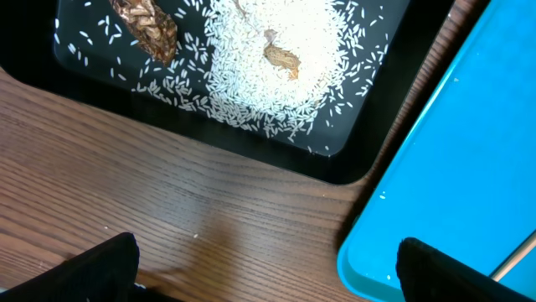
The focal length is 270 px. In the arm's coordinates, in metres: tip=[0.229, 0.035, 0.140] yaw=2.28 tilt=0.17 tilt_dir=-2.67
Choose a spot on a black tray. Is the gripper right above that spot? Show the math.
Black tray: pixel (43, 67)
Going straight down, the gripper lands at: (261, 149)
Gap right in the image ≈ -0.161 m
Gap up in the image ≈ 0.060 m
Image right, in the arm's axes = (cos(yaw), sin(yaw)) = (cos(2.28), sin(2.28)) = (-0.651, 0.759)
Image up, in the arm's axes = (-sin(yaw), cos(yaw)) = (-0.759, -0.651)
Move = gap right * image right + gap up * image up = -0.161 * (-0.651, 0.759) + 0.060 * (-0.759, -0.651) = (0.059, -0.161) m
Target = tip + move = (0.229, 0.035) + (0.059, -0.161) = (0.288, -0.126) m
Length of the move = sqrt(0.059^2 + (-0.161)^2) = 0.171 m
Lined up (within 0.02 m)? 0.171 >= 0.02, so no
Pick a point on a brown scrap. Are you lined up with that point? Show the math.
Brown scrap: pixel (152, 26)
Going straight down, the gripper lands at: (261, 149)
Gap right in the image ≈ -0.075 m
Gap up in the image ≈ 0.088 m
Image right, in the arm's axes = (cos(yaw), sin(yaw)) = (cos(2.28), sin(2.28)) = (-0.651, 0.759)
Image up, in the arm's axes = (-sin(yaw), cos(yaw)) = (-0.759, -0.651)
Move = gap right * image right + gap up * image up = -0.075 * (-0.651, 0.759) + 0.088 * (-0.759, -0.651) = (-0.018, -0.114) m
Target = tip + move = (0.229, 0.035) + (-0.018, -0.114) = (0.211, -0.079) m
Length of the move = sqrt((-0.018)^2 + (-0.114)^2) = 0.115 m
Lined up (within 0.02 m)? 0.115 >= 0.02, so no
